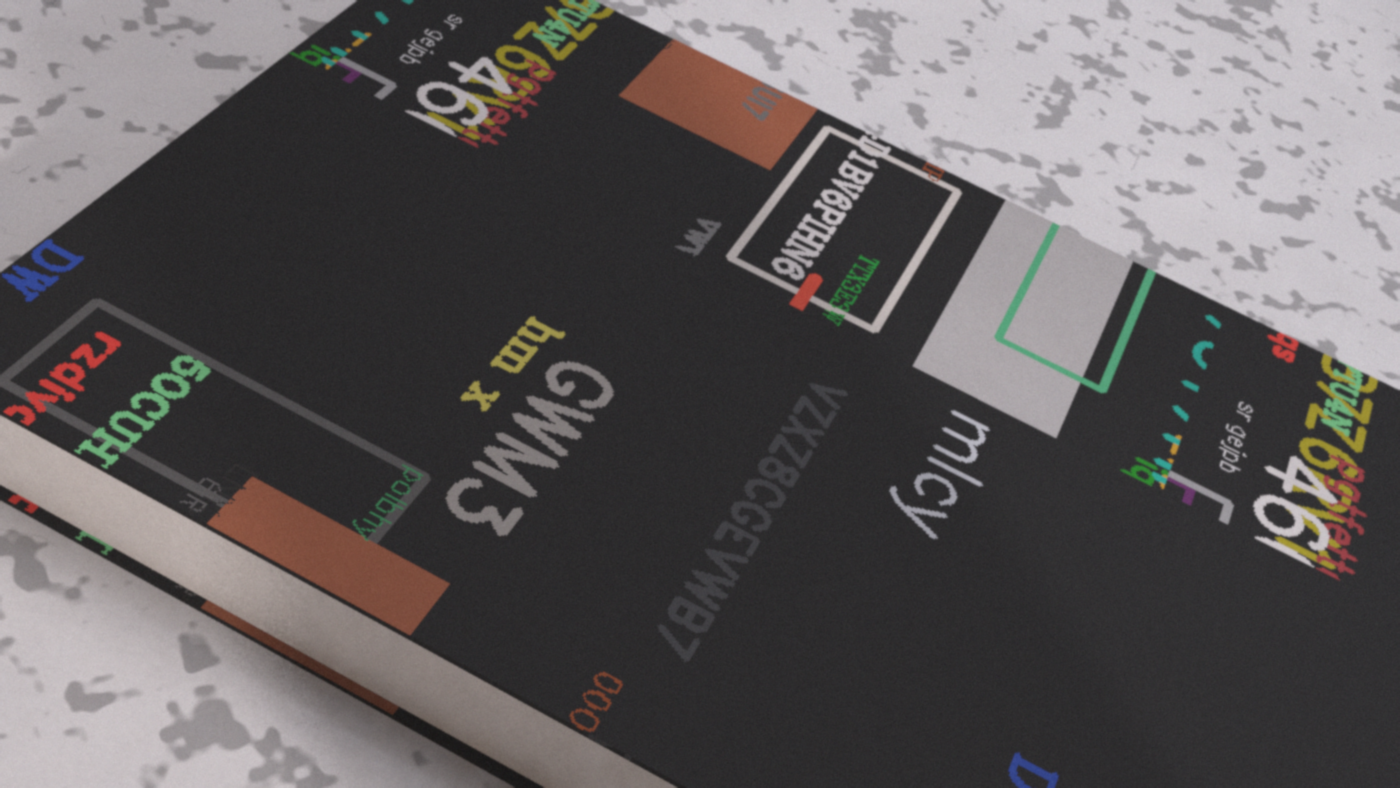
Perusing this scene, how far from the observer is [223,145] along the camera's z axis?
0.26 m

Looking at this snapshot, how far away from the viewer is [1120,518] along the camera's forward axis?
25.0 cm

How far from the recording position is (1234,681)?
0.23 meters

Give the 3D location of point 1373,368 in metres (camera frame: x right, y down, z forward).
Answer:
(0.125, -0.005, 0.321)

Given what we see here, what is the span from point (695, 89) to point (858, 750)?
13.1 centimetres

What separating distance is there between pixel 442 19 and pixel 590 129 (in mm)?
35

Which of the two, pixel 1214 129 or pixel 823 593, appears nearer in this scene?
pixel 823 593

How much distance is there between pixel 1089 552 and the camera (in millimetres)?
244

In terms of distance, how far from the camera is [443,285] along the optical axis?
0.815ft

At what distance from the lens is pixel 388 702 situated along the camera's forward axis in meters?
0.22

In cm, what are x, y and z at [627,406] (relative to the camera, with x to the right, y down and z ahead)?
(-1.0, 0.2, 24.1)

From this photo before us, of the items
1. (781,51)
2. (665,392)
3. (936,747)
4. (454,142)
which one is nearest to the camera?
(936,747)

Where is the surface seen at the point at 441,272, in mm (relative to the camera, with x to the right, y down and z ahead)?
(-38, -18, 250)

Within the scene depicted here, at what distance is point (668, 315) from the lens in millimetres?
256

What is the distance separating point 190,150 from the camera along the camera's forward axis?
0.837ft

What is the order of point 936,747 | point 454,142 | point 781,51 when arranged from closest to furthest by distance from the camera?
point 936,747, point 454,142, point 781,51

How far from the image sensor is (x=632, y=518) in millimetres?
227

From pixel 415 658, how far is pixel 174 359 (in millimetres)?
53

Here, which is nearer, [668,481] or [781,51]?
[668,481]

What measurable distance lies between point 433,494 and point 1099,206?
16.7 centimetres

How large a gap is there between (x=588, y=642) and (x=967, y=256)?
0.350 ft

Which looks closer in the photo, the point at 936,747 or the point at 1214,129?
the point at 936,747

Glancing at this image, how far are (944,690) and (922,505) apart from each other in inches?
1.22
